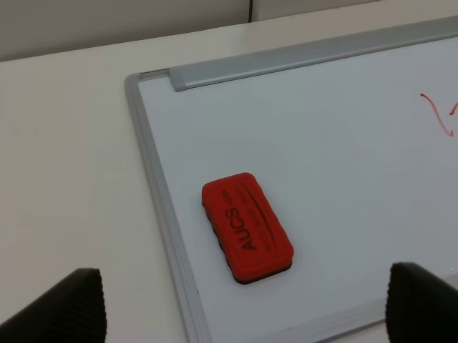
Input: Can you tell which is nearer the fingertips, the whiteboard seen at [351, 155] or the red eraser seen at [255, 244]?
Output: red eraser
